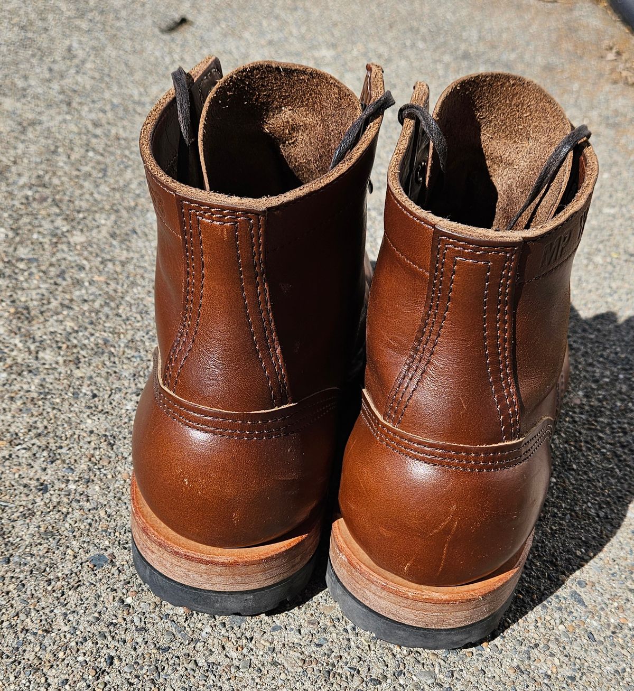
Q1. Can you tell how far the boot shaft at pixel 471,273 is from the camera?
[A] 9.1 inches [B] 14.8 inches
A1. B

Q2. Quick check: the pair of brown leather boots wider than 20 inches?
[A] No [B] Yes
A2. A

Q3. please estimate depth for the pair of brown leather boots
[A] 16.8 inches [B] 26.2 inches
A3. A

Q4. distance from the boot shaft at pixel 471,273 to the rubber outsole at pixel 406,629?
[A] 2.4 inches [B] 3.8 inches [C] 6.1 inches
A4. C

